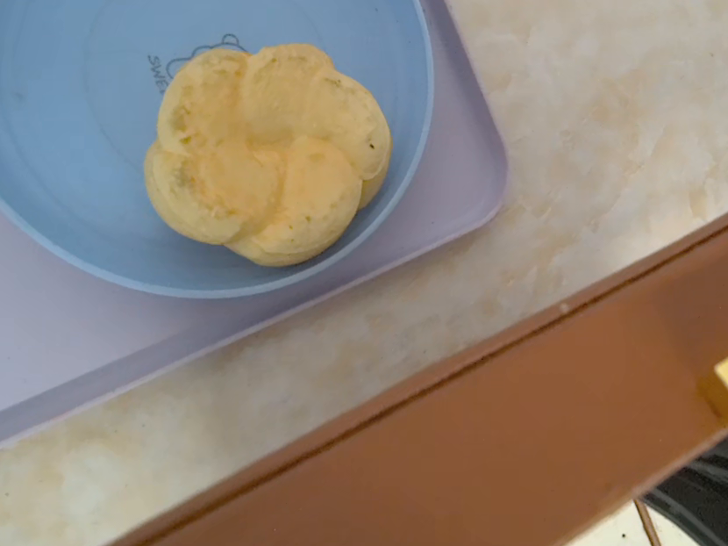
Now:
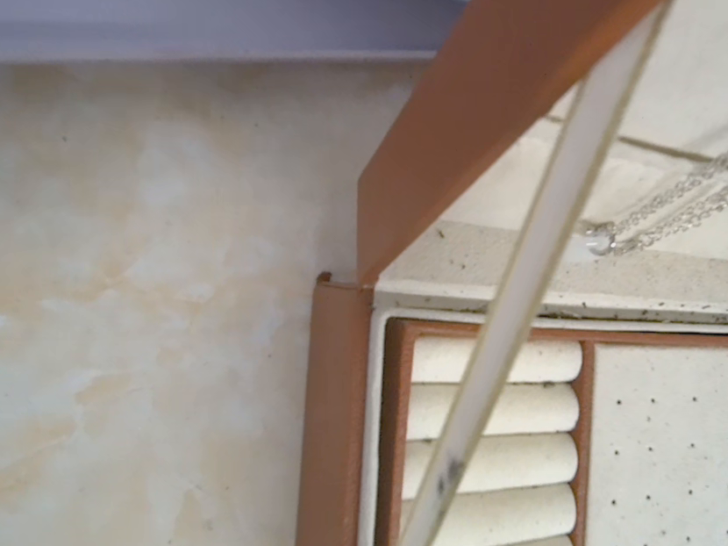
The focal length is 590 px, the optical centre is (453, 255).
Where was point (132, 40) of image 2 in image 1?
[35, 408]
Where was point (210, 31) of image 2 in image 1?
[89, 376]
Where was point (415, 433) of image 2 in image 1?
out of view
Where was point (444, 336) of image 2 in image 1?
out of view
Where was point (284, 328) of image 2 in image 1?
out of view
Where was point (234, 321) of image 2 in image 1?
out of view
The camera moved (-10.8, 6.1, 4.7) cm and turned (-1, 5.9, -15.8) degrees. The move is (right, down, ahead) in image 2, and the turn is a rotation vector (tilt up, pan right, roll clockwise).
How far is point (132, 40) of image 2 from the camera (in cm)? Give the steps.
Same point in image 1: (35, 408)
Lens distortion: small, but non-square pixels can throw off triangulation
Depth ≈ 17.3 cm
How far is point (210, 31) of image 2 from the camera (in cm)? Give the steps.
Same point in image 1: (89, 376)
Lens distortion: small, but non-square pixels can throw off triangulation
Depth ≈ 18.2 cm
